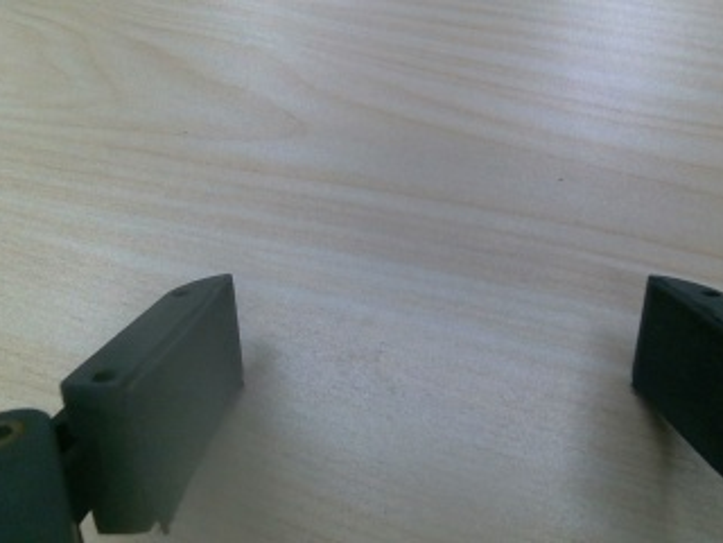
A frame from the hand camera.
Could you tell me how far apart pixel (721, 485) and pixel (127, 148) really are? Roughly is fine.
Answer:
157 millimeters
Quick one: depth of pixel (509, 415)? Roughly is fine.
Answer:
96 millimeters
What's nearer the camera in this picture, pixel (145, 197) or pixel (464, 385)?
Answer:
pixel (464, 385)
